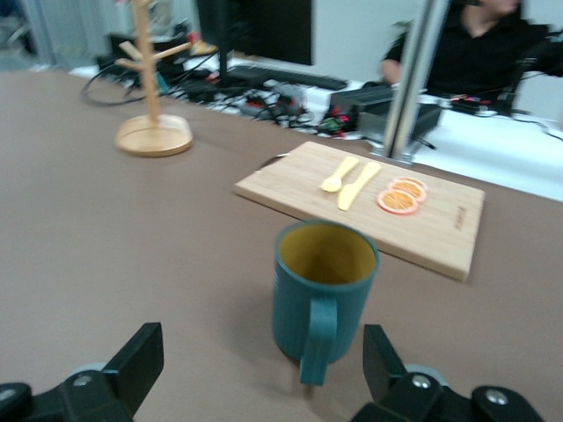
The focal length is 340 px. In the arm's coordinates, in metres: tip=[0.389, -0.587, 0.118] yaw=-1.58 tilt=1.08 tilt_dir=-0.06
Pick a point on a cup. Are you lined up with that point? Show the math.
Cup: at (325, 291)
Where the gripper would land if lowered vertically: below the picture
Gap right in the picture ≈ 0.041 m
Gap up in the picture ≈ 0.062 m
Picture right, in the arm's axes = (cos(yaw), sin(yaw)) = (cos(-1.58), sin(-1.58)) = (-0.009, -1.000)
Picture up, in the arm's axes = (-sin(yaw), cos(yaw)) = (1.000, -0.009)
Move = gap right * picture right + gap up * picture up = 0.041 * (-0.009, -1.000) + 0.062 * (1.000, -0.009) = (0.062, -0.042) m
Target = tip + move = (0.389, -0.587) + (0.062, -0.042) = (0.451, -0.629) m
Length of the move = sqrt(0.062^2 + (-0.042)^2) = 0.075 m
Lined up (within 0.02 m)? 0.075 >= 0.02, so no
